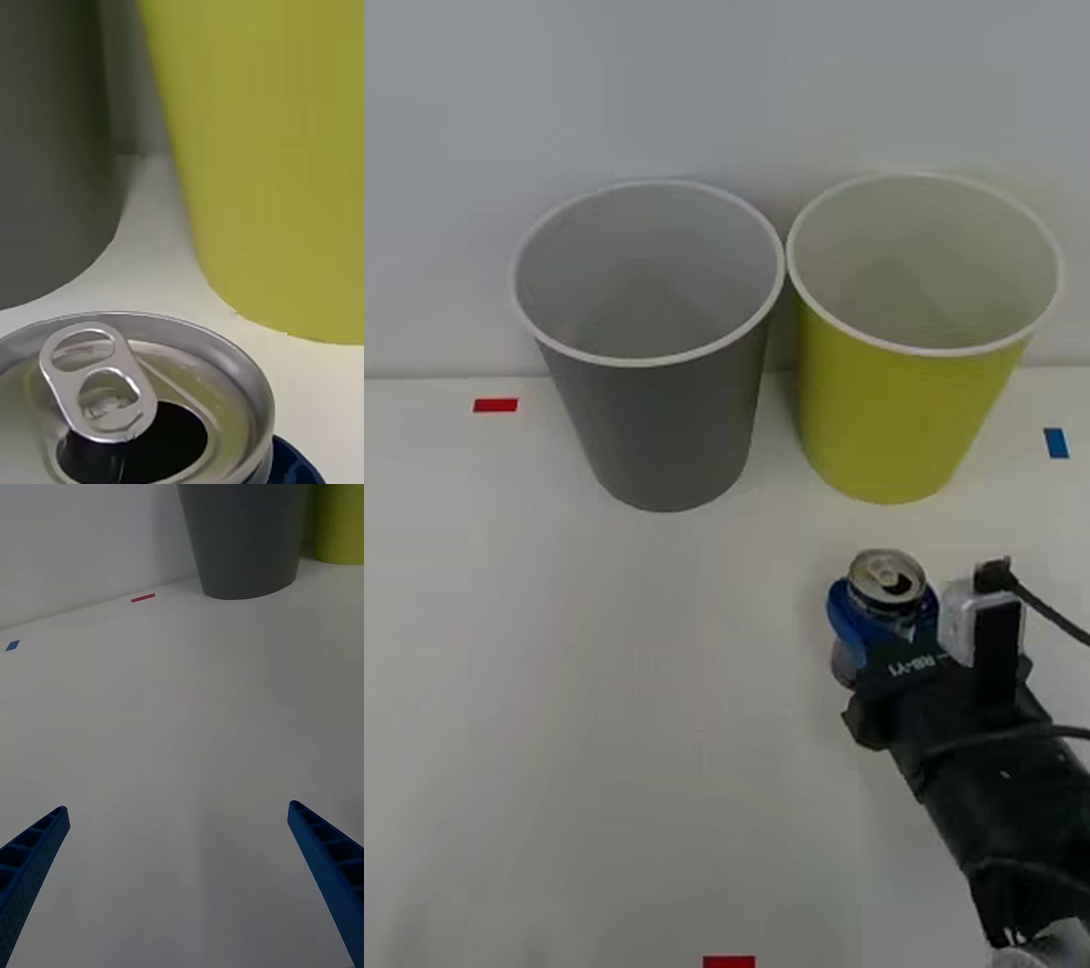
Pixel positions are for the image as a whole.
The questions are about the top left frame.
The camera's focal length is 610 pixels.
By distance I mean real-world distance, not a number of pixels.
direct distance the spot at (x=220, y=250)–the spot at (x=94, y=258): 9.3 centimeters.
more distant of the spot at (x=220, y=250) / the spot at (x=103, y=210): The spot at (x=103, y=210).
range to the spot at (x=160, y=201): 39.7 centimeters.
the spot at (x=358, y=201) depth estimate: 23.4 centimeters.
the spot at (x=160, y=201)–the spot at (x=358, y=201) distance: 18.2 centimeters.
real distance the spot at (x=217, y=204) to the spot at (x=103, y=210): 10.5 centimeters.
nearer item, the spot at (x=94, y=258) vs the spot at (x=68, y=145): The spot at (x=68, y=145).
the spot at (x=217, y=204) depth (from camera): 26.6 centimeters.
